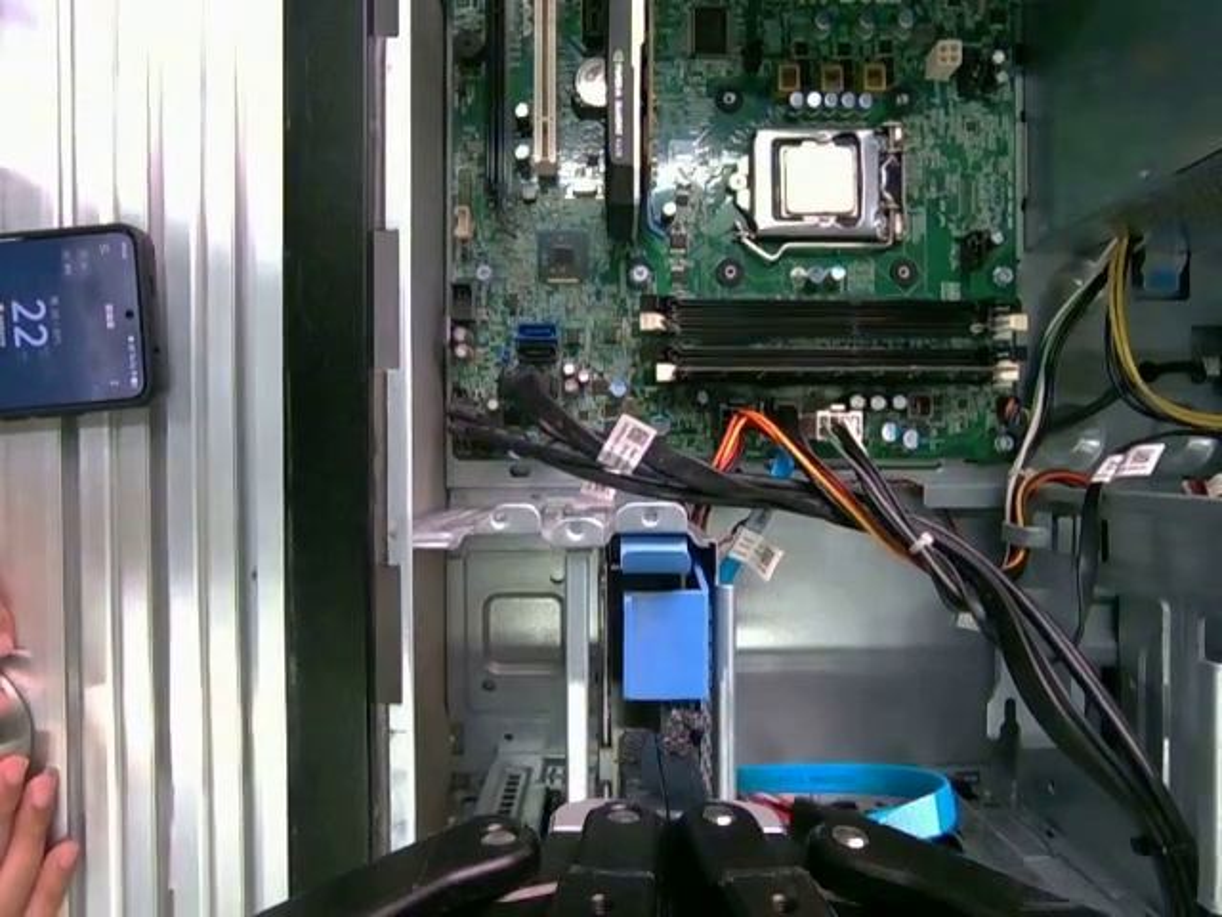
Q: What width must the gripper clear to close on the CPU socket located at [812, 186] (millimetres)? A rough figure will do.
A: 51 mm.
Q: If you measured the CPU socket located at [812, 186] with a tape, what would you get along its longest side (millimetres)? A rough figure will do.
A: 72 mm.
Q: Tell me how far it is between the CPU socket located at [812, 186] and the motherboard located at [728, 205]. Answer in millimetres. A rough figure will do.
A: 36 mm.
